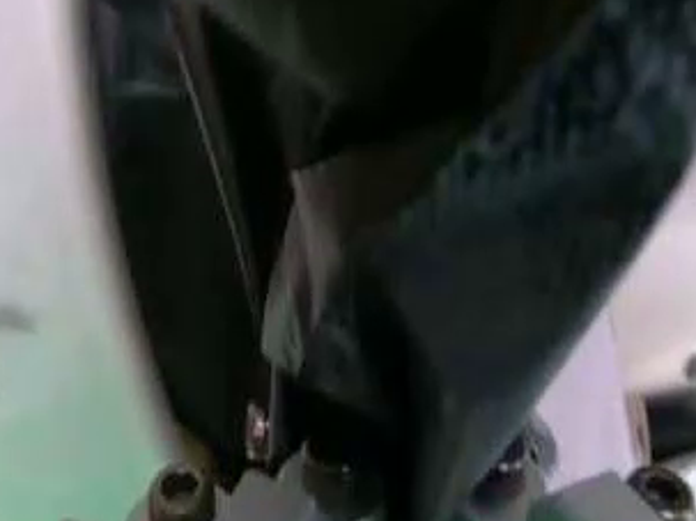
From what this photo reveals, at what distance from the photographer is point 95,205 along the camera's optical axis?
7.00 inches

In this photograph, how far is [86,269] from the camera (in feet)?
0.59

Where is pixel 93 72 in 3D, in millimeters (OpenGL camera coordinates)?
(-63, 35, -179)

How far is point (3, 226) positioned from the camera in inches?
7.33

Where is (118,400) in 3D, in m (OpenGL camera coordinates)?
(-0.061, -0.028, -0.192)

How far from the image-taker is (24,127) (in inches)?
7.09

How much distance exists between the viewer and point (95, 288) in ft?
0.60

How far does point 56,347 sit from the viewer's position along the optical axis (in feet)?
0.63

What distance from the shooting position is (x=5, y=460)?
213 mm

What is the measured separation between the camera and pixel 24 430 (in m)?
0.20

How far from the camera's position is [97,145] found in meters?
0.18
